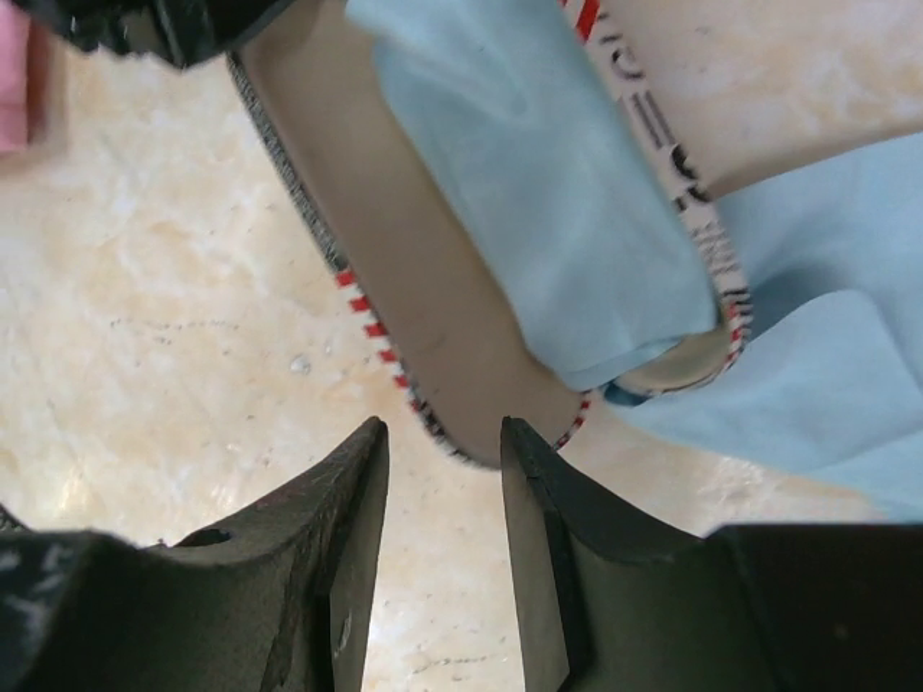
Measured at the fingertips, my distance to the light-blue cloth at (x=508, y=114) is 9.1 cm.
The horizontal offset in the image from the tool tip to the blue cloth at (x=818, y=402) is 10.8 cm to the right.
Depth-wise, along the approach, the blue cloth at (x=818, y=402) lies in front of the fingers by 1.3 cm.
